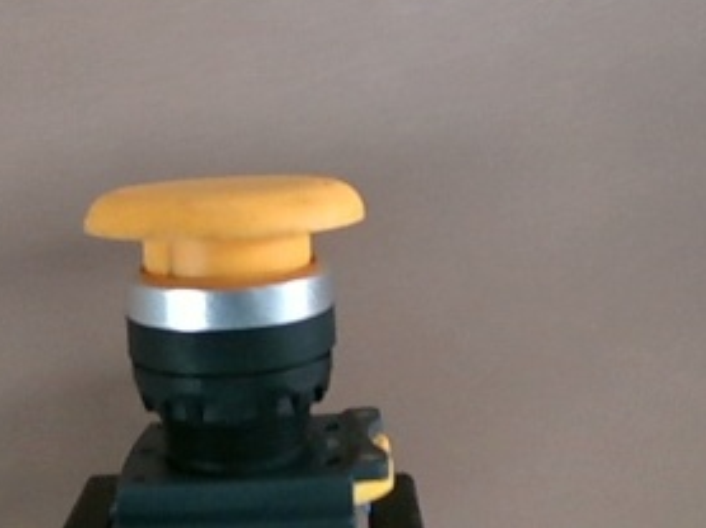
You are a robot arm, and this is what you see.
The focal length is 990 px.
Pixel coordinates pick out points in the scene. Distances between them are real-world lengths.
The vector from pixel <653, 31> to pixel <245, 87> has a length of 0.121 m.
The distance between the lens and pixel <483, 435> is 0.307 m.
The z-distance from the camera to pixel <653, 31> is 0.287 m.
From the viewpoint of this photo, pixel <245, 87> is 0.285 m away.
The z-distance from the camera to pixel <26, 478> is 0.303 m.
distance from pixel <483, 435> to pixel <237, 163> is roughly 0.111 m
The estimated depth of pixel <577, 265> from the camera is 0.299 m.
